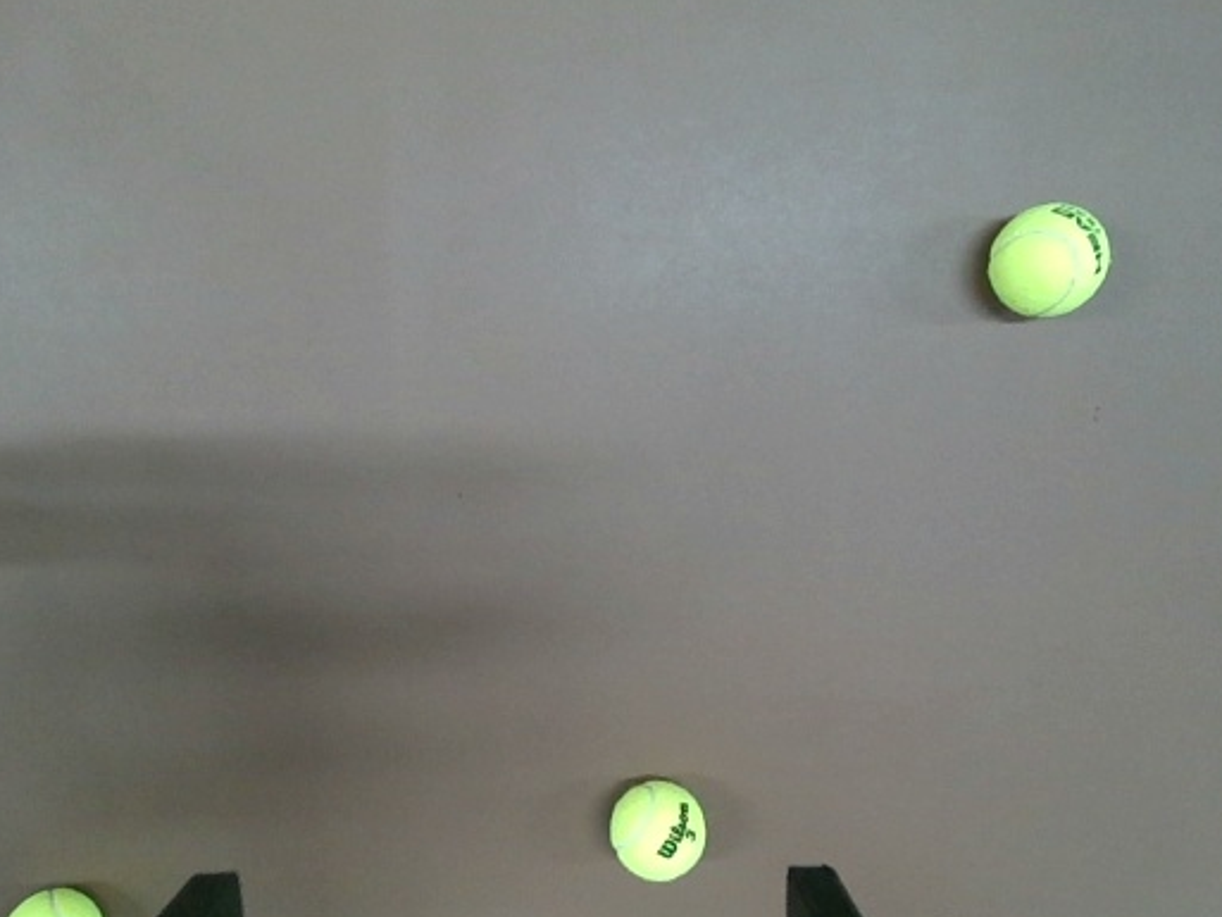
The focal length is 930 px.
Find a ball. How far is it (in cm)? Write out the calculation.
Pixel: (1051, 256)
Endpoints: (1049, 203), (1049, 315)
Span in pixels = 315 - 203 = 112 px
Real span ≈ 6.5 cm
Distance = focal length * real span / span in pixels = 930 * 6.5 / 112 = 54.0 cm
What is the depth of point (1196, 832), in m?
0.689
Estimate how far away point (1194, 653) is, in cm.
65.5
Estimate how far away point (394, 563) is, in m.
0.651
